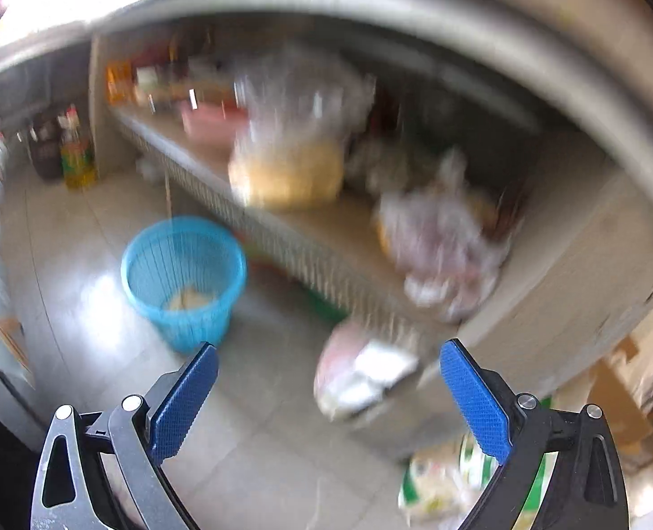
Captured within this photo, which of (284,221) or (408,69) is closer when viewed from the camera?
(284,221)

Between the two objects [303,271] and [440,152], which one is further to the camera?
[440,152]

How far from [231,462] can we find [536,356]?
553mm

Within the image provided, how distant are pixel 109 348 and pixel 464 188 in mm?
843

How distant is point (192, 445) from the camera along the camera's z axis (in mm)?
419

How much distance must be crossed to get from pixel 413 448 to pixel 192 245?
0.664 metres

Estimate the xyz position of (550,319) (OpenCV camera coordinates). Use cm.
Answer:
(24.0, 5.7, 22.0)

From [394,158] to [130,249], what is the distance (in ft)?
1.684

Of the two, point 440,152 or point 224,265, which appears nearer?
point 440,152

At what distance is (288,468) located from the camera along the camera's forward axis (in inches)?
17.65

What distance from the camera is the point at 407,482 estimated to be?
461 mm

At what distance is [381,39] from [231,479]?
103.2 cm

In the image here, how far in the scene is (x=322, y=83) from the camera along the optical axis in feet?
1.099

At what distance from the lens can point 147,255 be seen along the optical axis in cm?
47.8

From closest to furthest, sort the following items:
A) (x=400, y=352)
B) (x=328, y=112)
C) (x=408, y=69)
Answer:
1. (x=328, y=112)
2. (x=400, y=352)
3. (x=408, y=69)

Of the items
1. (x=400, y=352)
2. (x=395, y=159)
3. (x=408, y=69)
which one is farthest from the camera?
(x=408, y=69)

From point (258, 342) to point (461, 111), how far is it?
739mm

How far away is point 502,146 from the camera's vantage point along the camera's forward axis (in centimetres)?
50.6

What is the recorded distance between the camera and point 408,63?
0.510 m

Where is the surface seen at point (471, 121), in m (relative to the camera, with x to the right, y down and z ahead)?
(0.338, -0.337, 0.519)

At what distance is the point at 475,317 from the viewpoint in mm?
330

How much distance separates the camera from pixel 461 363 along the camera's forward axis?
0.088m

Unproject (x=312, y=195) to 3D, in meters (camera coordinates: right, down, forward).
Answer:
(-0.023, -0.113, 0.443)
